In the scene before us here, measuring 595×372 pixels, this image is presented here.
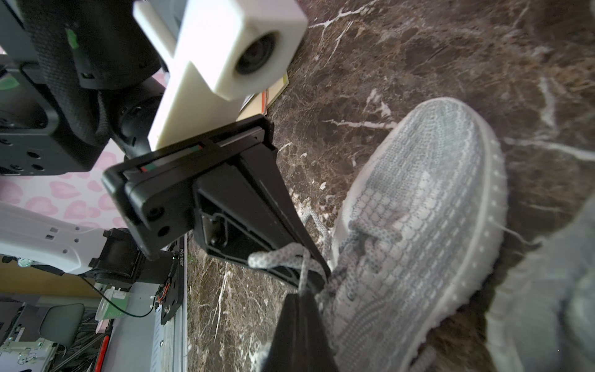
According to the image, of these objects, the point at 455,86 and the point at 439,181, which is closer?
the point at 439,181

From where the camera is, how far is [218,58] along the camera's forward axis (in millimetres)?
66

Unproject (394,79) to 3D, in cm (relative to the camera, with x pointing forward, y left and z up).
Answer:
(21.3, -10.1, 10.2)

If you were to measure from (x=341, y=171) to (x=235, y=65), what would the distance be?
0.167 metres

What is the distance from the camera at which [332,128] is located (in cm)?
25.3

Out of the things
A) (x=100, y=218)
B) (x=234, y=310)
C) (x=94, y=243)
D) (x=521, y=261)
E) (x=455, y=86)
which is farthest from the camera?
(x=100, y=218)

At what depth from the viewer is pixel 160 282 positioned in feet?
1.417

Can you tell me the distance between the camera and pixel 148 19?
3.17 inches

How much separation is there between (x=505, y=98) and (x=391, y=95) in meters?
0.088

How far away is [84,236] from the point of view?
0.330 m

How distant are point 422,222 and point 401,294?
36 mm

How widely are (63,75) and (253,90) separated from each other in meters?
0.125

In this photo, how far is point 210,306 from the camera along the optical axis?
313 millimetres

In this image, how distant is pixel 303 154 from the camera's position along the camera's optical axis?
0.911 ft

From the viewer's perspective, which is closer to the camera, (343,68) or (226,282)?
(343,68)

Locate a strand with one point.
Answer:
(284, 256)

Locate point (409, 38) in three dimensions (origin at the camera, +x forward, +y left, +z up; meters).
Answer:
(0.217, -0.119, 0.145)

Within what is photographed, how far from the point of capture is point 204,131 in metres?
0.115
